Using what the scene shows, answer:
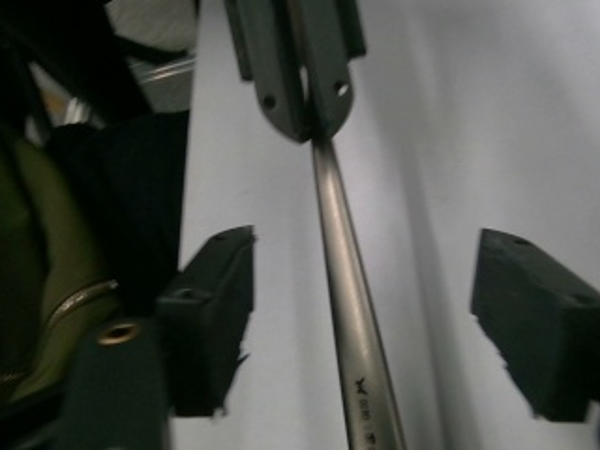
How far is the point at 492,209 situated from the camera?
14.8cm

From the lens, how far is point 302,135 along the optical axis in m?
0.105

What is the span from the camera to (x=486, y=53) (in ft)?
0.583

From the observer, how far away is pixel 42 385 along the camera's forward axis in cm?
21.9

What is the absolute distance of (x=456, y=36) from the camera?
0.612 feet

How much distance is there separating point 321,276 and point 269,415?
5.2 centimetres

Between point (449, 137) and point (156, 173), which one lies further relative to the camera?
point (156, 173)

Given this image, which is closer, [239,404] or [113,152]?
[239,404]

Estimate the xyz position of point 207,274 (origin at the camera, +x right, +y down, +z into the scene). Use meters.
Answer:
(-0.018, 0.010, 0.081)

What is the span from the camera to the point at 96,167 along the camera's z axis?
31.0 cm

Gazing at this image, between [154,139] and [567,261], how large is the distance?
0.283 metres

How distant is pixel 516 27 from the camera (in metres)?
0.179

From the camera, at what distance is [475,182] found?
0.154 metres

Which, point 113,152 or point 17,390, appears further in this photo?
point 113,152

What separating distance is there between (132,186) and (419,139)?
21.6 cm

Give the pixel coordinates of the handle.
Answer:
[345, 272]

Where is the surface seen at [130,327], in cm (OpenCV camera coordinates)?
(-2.9, 1.8, 7.2)

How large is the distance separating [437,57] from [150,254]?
21.2 centimetres
